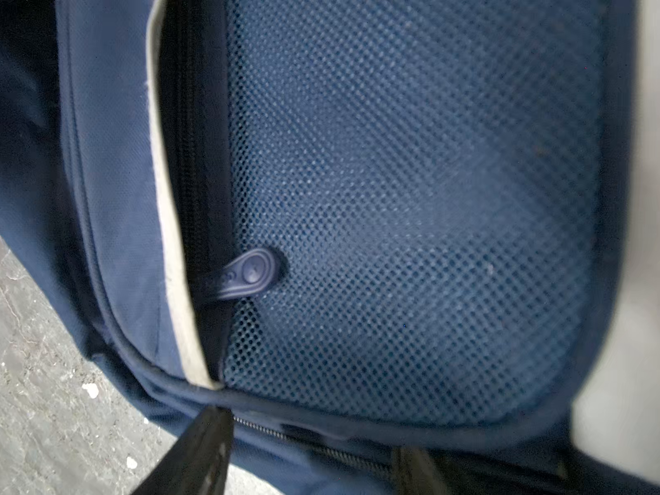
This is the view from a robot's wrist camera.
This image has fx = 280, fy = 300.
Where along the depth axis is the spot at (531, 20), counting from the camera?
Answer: around 0.059 metres
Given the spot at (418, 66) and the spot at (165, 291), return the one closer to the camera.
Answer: the spot at (418, 66)
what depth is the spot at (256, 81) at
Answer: around 0.079 metres
